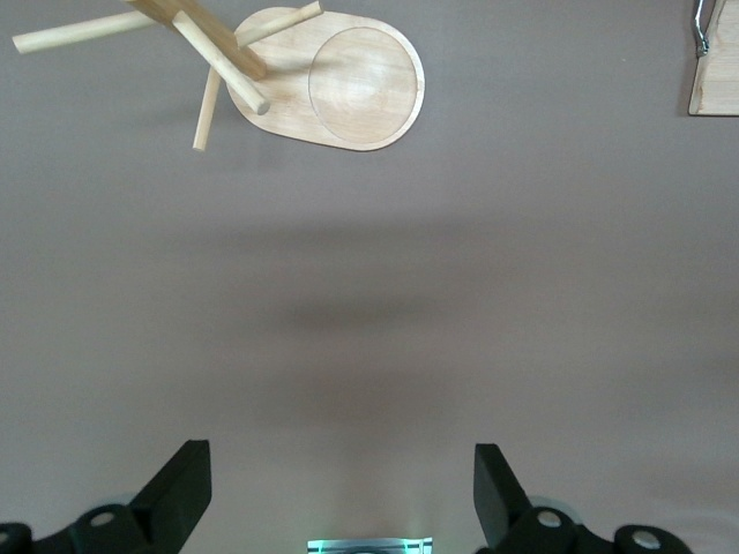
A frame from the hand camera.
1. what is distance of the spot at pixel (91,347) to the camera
roughly 57.5 centimeters
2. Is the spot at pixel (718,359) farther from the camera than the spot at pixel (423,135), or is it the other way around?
the spot at pixel (718,359)
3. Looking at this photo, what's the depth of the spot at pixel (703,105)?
roughly 50.1 centimeters
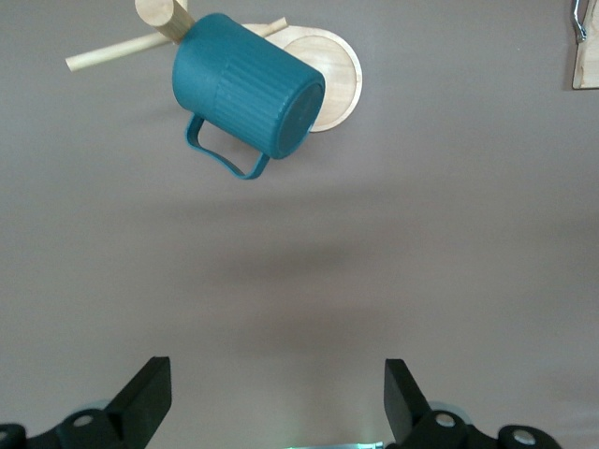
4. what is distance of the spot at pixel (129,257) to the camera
roughly 56.9 centimeters
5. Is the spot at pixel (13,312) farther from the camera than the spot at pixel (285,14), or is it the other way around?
the spot at pixel (13,312)
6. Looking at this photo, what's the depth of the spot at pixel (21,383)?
roughly 62.3 centimeters
